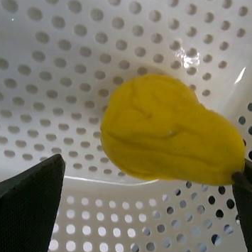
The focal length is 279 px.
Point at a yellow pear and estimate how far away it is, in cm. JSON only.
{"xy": [165, 139], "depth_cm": 13.4}
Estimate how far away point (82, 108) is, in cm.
17.8
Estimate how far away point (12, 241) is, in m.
0.097
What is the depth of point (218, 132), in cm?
12.6
